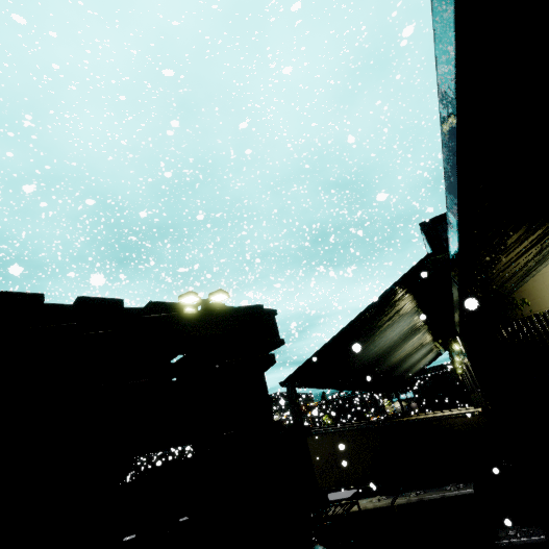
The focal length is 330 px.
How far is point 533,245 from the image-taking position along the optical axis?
613 cm

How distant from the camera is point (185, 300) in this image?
46.9 feet

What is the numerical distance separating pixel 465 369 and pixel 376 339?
7.74 metres

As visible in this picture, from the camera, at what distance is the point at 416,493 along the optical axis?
8655 mm

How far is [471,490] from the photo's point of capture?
7.90 meters

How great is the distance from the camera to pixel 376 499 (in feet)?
29.3

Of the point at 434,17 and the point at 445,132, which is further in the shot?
the point at 445,132

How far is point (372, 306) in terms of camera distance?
1110cm

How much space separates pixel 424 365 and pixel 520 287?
863 inches

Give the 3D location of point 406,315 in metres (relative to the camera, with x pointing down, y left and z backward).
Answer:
(1.71, -5.60, -13.98)

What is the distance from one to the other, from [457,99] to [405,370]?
25.8 m

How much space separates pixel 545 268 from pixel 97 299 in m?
11.5

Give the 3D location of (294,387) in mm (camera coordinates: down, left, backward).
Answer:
(3945, -716, -11821)

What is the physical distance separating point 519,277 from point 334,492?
20013 mm

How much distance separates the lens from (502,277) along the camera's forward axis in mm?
6683

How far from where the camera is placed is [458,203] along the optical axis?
3114mm

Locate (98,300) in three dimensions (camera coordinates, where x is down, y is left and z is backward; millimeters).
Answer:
(106, 720, -1390)

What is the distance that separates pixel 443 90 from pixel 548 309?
966 cm

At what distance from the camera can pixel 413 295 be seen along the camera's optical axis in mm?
12464
